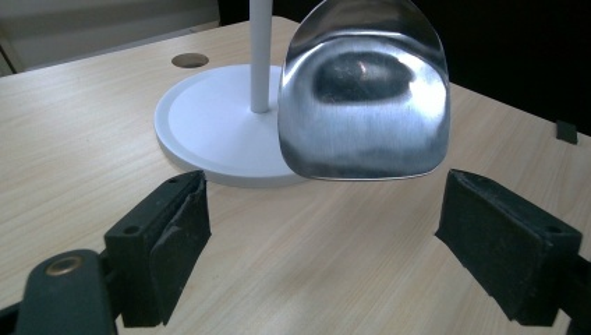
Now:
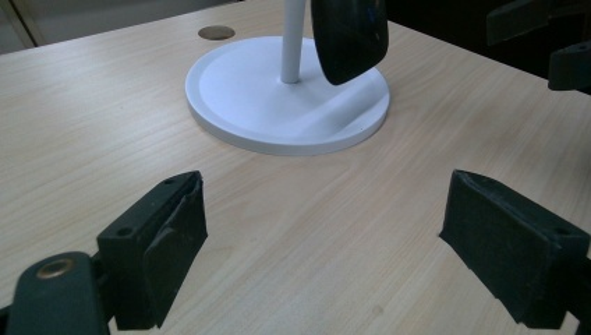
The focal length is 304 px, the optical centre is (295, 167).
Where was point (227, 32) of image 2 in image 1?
[201, 60]
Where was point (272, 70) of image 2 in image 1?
[242, 99]
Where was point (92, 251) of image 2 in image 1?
hidden
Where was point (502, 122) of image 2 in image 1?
[463, 148]
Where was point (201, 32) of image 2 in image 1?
[174, 60]
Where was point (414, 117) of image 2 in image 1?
hidden
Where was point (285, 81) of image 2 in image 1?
[254, 111]
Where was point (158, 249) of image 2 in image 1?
on the gripper
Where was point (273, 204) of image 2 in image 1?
[236, 238]
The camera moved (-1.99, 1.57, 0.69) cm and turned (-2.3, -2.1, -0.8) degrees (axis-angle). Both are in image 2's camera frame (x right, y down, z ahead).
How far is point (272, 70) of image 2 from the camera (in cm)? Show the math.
Match in image 1: (242, 99)
Lens distortion: small
Without the rotation = (242, 99) rotated by (2.3, 2.1, 0.8) degrees = (254, 86)
Shift in x = 254 - 272 = -18 px
Pixels from centre = 254 - 295 = -41 px
Depth = (focal length * move right - pixels from centre * move ahead) / shift = (304 * (-1.99) - (-41) * 0.69) / (-18) = (-604.96 - (-28.29)) / (-18) = -576.67 / (-18) = 32.0 cm
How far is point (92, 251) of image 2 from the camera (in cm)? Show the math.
Match in image 1: hidden, so can't triangulate
Depth by eye ≈ 18.4 cm
